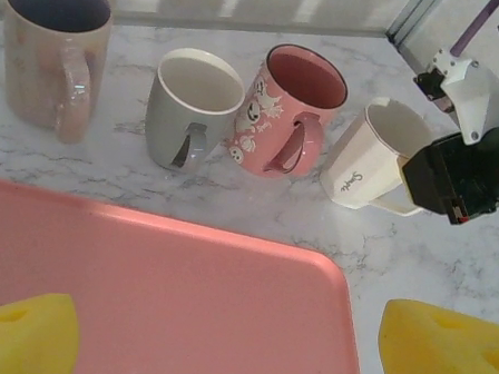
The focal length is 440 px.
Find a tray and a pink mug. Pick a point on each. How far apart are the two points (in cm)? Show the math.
Tray: pixel (150, 287), depth ≈ 36.1 cm
Pink mug: pixel (289, 108), depth ≈ 39.6 cm
Gap across the image ≈ 19.5 cm
Depth gap = 39.6 - 36.1 = 3.5 cm
Total distance = √(gap across the image² + depth gap²) = √(19.5² + 3.5²) = 19.8 cm
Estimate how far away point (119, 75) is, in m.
0.49
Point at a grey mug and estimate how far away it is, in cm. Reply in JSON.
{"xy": [188, 108], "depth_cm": 35.5}
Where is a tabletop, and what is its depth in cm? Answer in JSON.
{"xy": [472, 265], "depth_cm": 52.3}
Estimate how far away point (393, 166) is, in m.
0.42
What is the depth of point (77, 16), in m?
0.39
